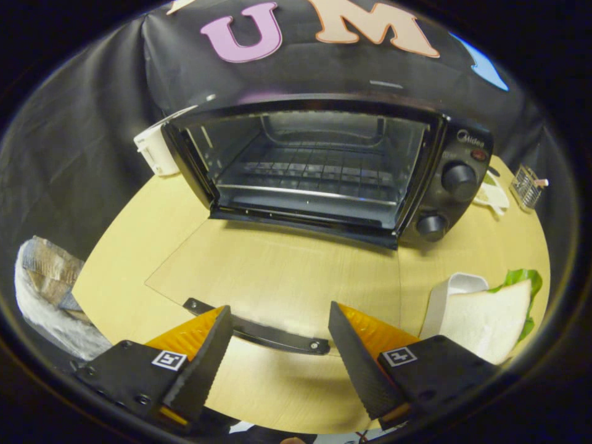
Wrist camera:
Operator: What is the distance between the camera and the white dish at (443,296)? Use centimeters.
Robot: Around 14 cm.
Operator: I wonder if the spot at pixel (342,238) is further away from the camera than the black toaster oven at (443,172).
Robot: Yes.
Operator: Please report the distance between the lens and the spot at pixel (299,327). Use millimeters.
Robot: Somewhere near 197 mm.
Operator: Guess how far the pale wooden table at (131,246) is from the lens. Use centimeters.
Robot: About 32 cm from the camera.
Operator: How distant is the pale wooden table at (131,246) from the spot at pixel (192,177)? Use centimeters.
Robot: Somewhere around 26 cm.
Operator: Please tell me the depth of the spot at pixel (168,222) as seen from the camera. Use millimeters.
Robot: Close to 338 mm.
